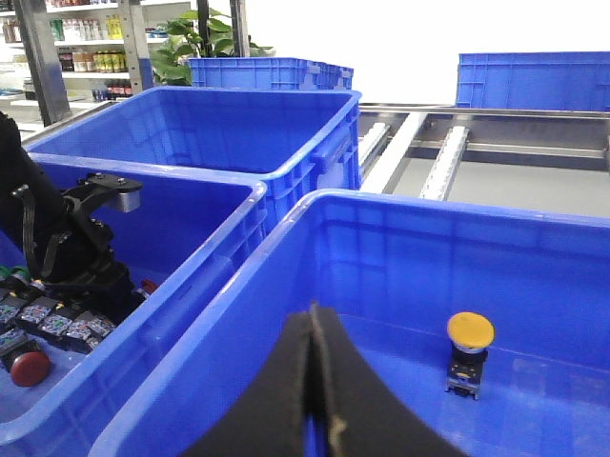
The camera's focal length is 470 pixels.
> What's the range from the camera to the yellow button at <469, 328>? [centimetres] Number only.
40.4
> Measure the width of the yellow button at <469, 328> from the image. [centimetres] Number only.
3.8
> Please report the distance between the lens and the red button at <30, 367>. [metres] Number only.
0.500
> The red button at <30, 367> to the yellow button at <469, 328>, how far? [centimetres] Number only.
44.4
